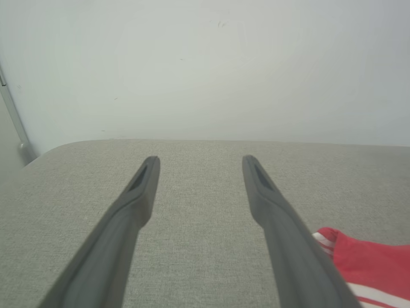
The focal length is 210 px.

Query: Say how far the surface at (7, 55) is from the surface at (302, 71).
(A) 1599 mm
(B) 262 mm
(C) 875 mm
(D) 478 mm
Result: C
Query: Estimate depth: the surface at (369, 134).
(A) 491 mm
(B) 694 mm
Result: B
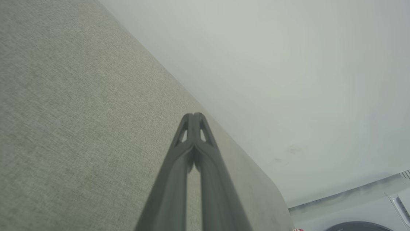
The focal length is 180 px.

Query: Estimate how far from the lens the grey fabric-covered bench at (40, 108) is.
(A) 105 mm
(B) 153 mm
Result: B
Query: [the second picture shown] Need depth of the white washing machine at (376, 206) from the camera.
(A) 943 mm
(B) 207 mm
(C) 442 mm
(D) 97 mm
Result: A
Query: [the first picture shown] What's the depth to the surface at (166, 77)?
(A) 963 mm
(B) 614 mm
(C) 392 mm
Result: B
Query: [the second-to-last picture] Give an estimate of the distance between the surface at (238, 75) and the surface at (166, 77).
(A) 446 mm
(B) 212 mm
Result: B
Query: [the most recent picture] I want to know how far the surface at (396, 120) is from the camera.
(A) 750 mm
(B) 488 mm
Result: A
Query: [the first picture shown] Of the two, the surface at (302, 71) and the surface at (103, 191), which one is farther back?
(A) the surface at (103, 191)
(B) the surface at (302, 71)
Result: B
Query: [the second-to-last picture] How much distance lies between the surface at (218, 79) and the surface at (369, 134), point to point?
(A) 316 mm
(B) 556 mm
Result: B
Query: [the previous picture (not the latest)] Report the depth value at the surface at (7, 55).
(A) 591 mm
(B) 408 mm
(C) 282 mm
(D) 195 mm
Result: A
